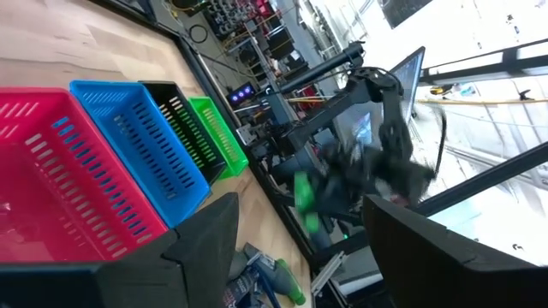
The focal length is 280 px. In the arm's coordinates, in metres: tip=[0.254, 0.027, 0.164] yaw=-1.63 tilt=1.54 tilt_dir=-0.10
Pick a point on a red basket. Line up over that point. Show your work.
Red basket: pixel (79, 216)
Where the gripper would land: below the picture
Offset right in the picture ≈ -0.026 m
Offset up in the picture ≈ 0.081 m
Picture right, in the arm's axes = (cos(yaw), sin(yaw)) = (cos(-1.63), sin(-1.63)) = (-0.059, -0.998)
Picture up, in the arm's axes = (-sin(yaw), cos(yaw)) = (0.998, -0.059)
Move = offset right × picture right + offset up × picture up = -0.026 × (-0.059, -0.998) + 0.081 × (0.998, -0.059) = (0.082, 0.021) m
New position = tip + move = (0.254, 0.027) + (0.082, 0.021) = (0.336, 0.048) m
Length of the move = √(0.082² + 0.021²) = 0.085 m
Lined up before the move (within 0.02 m)? 0.085 ≥ 0.02, so no
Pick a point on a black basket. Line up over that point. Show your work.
Black basket: pixel (181, 116)
Where the gripper would land: below the picture
Offset right in the picture ≈ -0.036 m
Offset up in the picture ≈ 0.309 m
Picture right, in the arm's axes = (cos(yaw), sin(yaw)) = (cos(-1.63), sin(-1.63)) = (-0.059, -0.998)
Picture up, in the arm's axes = (-sin(yaw), cos(yaw)) = (0.998, -0.059)
Move = offset right × picture right + offset up × picture up = -0.036 × (-0.059, -0.998) + 0.309 × (0.998, -0.059) = (0.311, 0.018) m
New position = tip + move = (0.254, 0.027) + (0.311, 0.018) = (0.565, 0.045) m
Length of the move = √(0.311² + 0.018²) = 0.312 m
Lined up before the move (within 0.02 m)? 0.312 ≥ 0.02, so no
